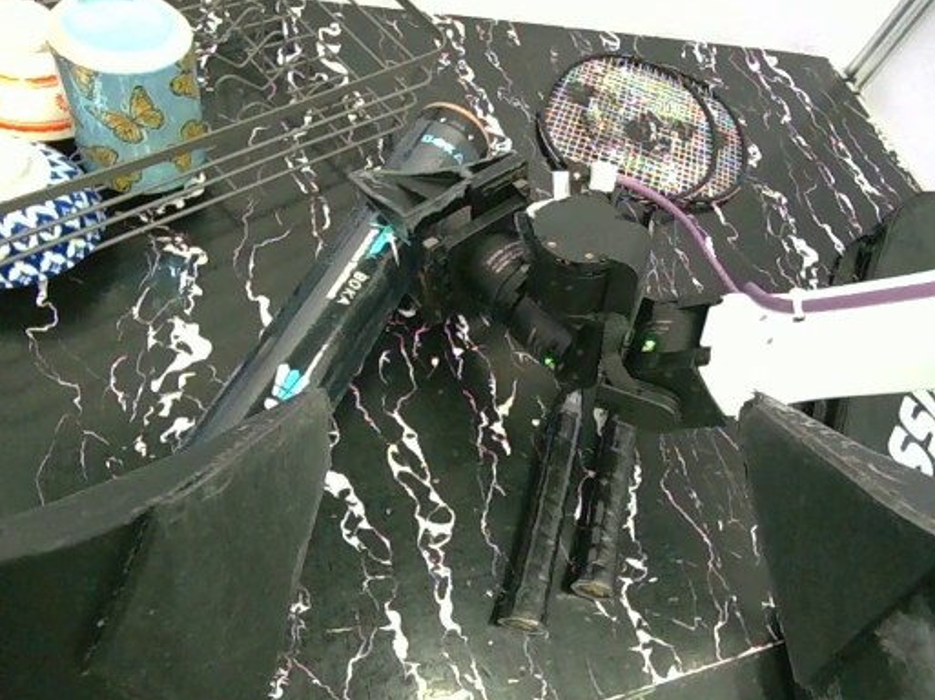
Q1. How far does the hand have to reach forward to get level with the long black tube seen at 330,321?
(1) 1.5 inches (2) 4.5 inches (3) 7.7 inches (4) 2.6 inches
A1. 3

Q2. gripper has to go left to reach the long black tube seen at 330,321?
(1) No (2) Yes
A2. 2

